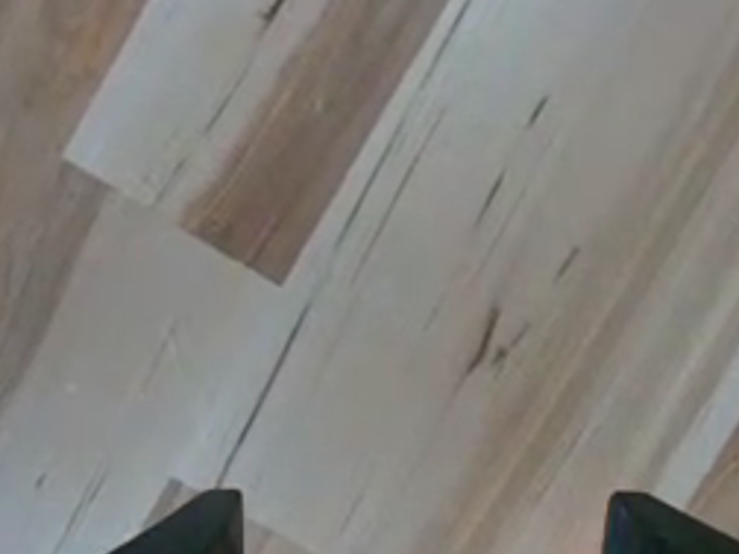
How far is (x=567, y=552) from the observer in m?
0.178

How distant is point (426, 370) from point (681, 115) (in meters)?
0.066

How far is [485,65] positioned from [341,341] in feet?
0.181

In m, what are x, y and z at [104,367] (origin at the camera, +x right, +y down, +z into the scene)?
(-0.047, 0.016, 0.168)

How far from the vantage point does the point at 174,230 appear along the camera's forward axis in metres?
0.169

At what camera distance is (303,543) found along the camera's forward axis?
17.3cm

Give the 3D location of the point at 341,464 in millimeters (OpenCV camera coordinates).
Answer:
(-5, 35, 173)

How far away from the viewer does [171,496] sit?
0.170 meters

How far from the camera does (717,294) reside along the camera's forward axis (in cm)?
17.9

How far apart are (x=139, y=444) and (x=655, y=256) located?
10.1 cm

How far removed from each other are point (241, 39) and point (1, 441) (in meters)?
0.083

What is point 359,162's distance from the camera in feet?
0.563

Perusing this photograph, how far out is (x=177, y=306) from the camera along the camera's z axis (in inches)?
6.66

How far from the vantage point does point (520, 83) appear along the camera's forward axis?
174 millimetres

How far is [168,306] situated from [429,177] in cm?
5.2

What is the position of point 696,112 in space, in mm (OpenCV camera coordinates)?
(59, -29, 178)

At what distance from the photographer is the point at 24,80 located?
16.5 cm
